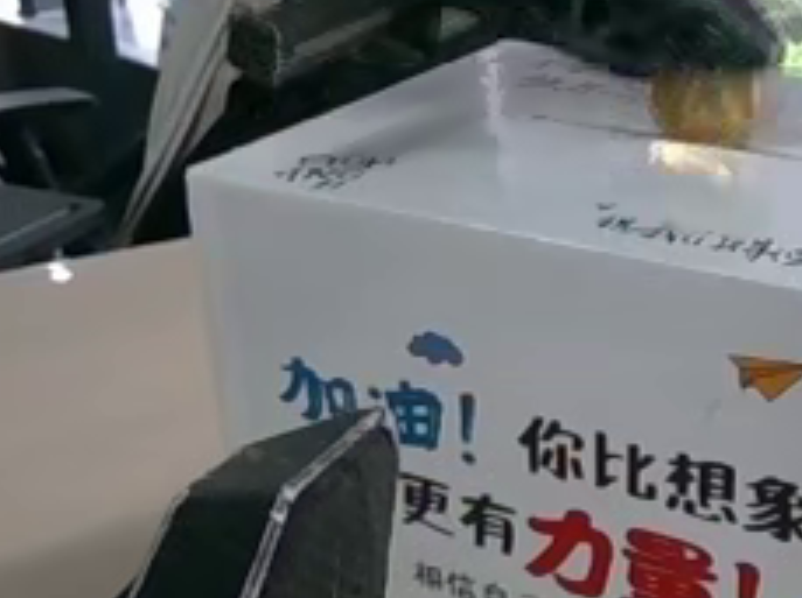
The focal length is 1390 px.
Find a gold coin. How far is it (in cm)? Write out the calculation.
Pixel: (705, 99)
Edge pixels: (653, 110), (761, 110)
Span in pixels = 761 - 653 = 108 px
Real span ≈ 2.2 cm
Distance = focal length × real span / span in pixels = 1390 × 2.2 / 108 = 28.3 cm
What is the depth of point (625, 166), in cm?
26.8
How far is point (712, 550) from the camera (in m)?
0.237
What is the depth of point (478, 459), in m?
0.259
